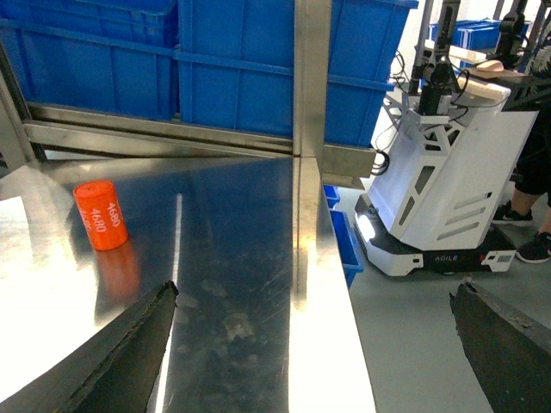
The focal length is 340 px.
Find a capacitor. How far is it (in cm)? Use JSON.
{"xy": [100, 216], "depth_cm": 43.4}
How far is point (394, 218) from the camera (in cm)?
154.0
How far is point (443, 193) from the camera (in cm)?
142.6
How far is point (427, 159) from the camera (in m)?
1.41
